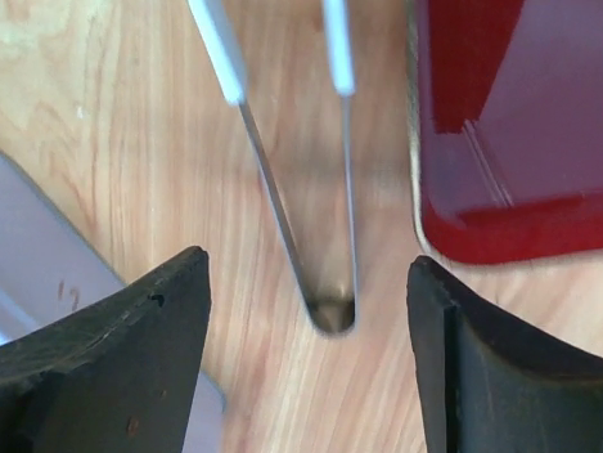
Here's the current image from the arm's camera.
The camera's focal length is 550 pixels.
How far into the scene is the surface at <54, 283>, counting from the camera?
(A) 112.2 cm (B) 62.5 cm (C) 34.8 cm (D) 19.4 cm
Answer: D
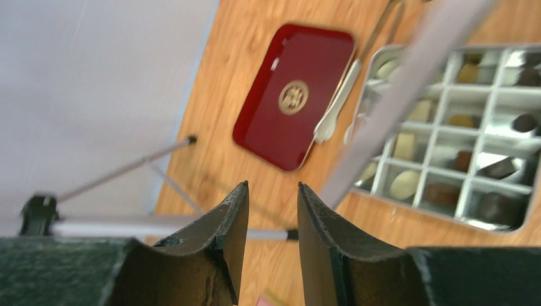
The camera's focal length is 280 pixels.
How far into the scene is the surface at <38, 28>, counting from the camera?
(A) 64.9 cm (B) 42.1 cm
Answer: B
